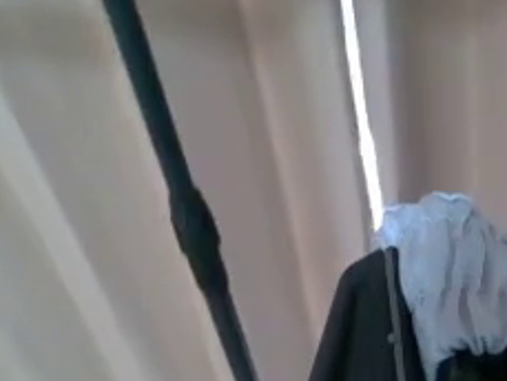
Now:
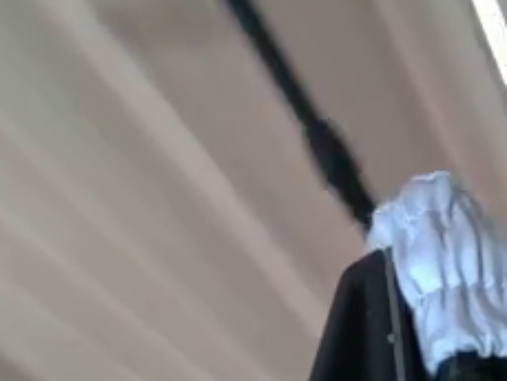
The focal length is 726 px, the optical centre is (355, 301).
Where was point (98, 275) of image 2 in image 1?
out of view
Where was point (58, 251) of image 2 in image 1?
out of view
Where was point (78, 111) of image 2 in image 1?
out of view
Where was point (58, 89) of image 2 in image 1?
out of view
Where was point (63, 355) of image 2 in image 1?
out of view
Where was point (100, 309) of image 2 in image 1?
out of view
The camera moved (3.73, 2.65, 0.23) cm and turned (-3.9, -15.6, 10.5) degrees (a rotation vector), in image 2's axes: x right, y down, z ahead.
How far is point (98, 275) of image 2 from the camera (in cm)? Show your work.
Match in image 1: out of view, so can't triangulate
Depth by eye ≈ 124.8 cm
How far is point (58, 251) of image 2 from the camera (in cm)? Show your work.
Match in image 1: out of view, so can't triangulate
Depth by eye ≈ 119.7 cm
